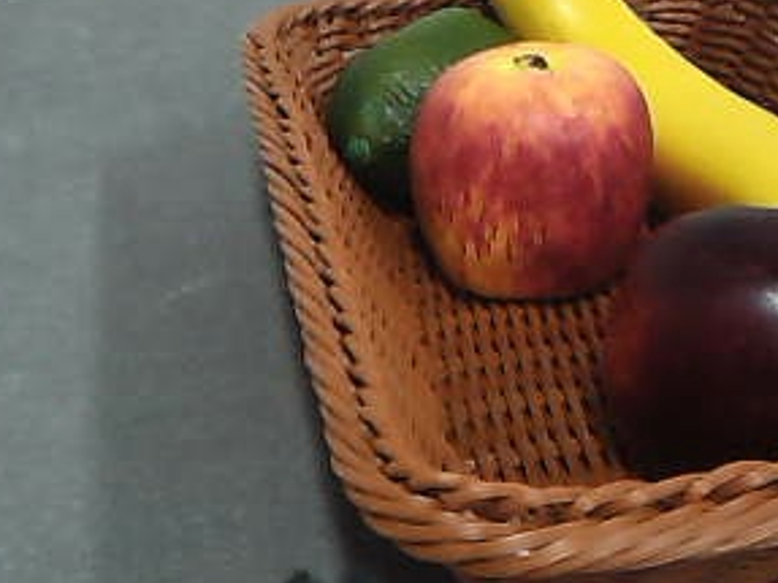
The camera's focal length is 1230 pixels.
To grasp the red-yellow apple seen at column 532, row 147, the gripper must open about seven centimetres.
